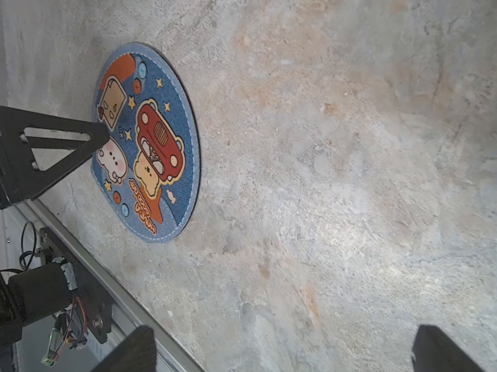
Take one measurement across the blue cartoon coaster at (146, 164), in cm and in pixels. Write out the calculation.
Physical size ≈ 18.4 cm
Edge pixels: (144, 240), (147, 46)
Apparent size = √((147 − 144)² + (240 − 46)²) = 194 px
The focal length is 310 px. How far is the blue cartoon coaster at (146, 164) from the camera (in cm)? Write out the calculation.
Depth = focal length × physical size ÷ apparent size = 310 × 18.4 ÷ 194 = 29.4 cm
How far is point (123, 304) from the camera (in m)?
0.38
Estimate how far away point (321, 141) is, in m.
0.19
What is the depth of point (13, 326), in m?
0.36
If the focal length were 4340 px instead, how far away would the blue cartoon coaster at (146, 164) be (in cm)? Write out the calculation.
Depth = focal length × physical size ÷ apparent size = 4340 × 18.4 ÷ 194 = 411.6 cm
